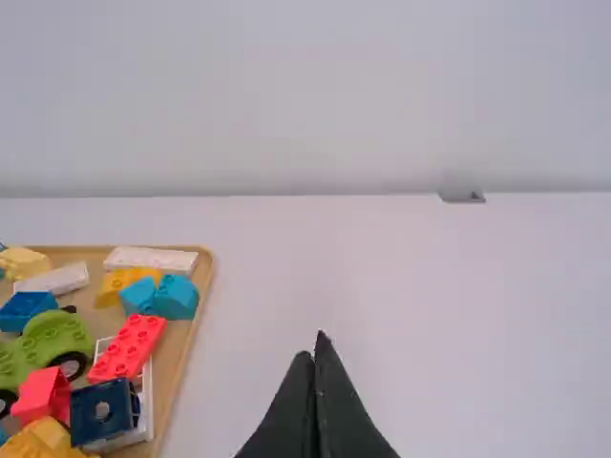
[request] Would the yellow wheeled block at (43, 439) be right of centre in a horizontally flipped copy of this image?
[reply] yes
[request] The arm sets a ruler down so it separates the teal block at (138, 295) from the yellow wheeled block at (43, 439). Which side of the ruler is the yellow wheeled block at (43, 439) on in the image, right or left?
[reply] left
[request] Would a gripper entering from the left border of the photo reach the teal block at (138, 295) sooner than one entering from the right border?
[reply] yes
